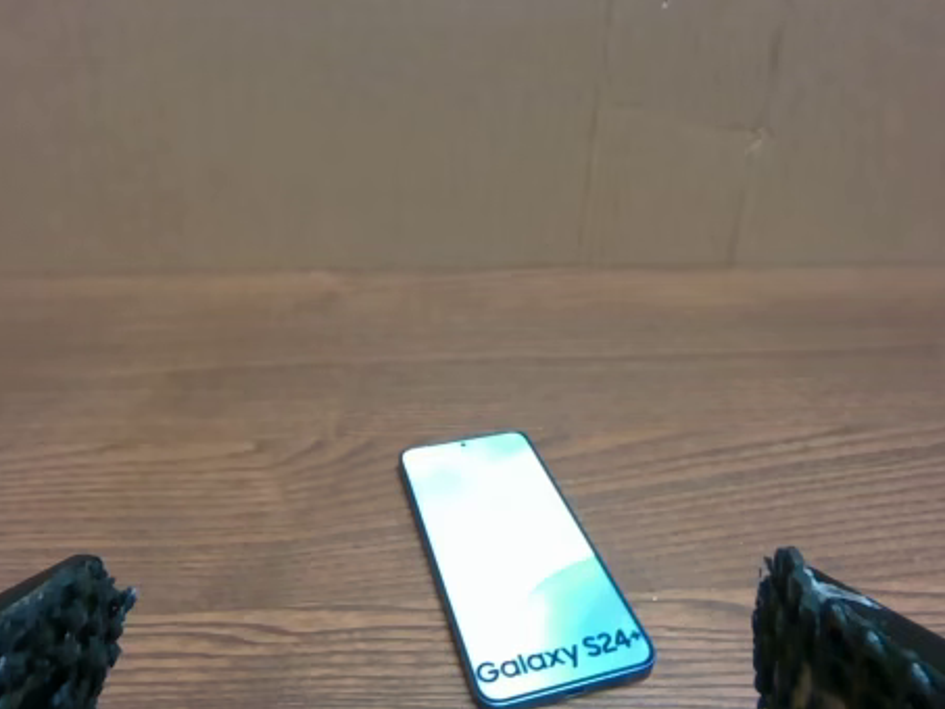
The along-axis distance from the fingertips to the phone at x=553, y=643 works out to 5 inches.
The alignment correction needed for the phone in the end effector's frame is 2 inches right and 6 inches down.
